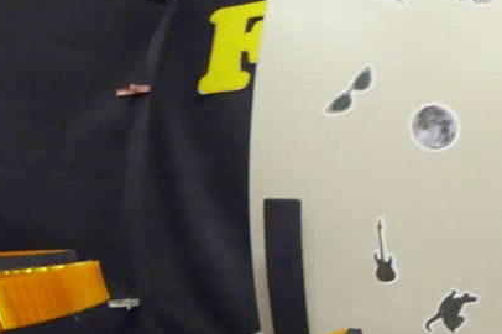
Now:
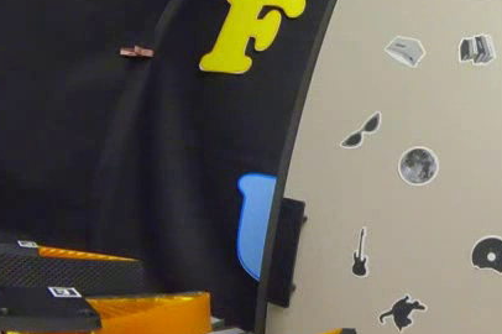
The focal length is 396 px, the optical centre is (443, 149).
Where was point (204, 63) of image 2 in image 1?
[203, 87]
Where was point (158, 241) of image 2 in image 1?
[199, 274]
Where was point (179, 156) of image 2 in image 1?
[201, 182]
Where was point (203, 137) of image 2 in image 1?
[220, 159]
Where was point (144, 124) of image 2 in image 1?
[156, 158]
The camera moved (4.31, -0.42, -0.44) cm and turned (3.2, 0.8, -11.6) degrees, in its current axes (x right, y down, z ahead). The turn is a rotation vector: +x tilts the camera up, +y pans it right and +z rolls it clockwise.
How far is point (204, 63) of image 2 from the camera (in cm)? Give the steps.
Same point in image 1: (203, 87)
Lens distortion: too large to triangulate
Estimated depth ≈ 89.1 cm
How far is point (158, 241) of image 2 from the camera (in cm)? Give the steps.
Same point in image 1: (199, 274)
Lens distortion: too large to triangulate
Estimated depth ≈ 79.8 cm
